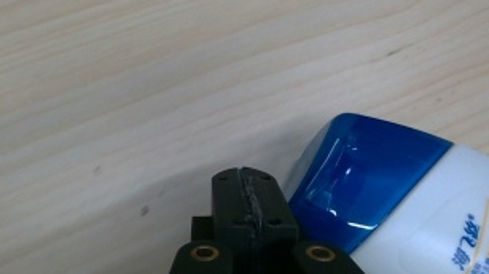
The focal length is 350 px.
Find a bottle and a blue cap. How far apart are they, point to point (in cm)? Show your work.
Bottle: at (413, 204), depth ≈ 9.5 cm
Blue cap: at (368, 156), depth ≈ 10.1 cm
Gap in the image plane ≈ 1.7 cm
Depth gap = 10.1 − 9.5 = 0.6 cm
Distance = √(gap in the image plane² + depth gap²) = √(1.7² + 0.6²) = 1.8 cm
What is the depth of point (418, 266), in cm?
8.5
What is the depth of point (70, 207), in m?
0.120
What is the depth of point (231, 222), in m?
0.079
